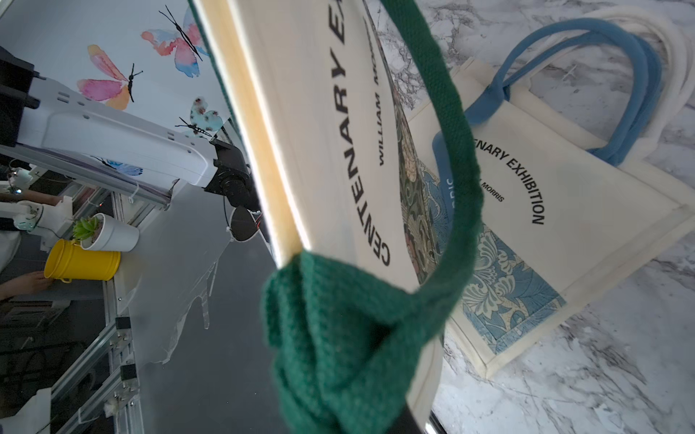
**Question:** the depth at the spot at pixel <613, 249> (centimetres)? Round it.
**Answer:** 29 centimetres

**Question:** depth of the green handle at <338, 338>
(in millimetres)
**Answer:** 53 millimetres

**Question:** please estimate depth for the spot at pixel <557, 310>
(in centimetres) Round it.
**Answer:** 29 centimetres

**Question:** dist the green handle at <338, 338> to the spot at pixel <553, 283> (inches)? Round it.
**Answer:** 14 inches

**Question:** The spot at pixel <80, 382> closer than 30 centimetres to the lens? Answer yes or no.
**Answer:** no

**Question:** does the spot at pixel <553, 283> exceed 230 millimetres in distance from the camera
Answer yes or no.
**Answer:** yes

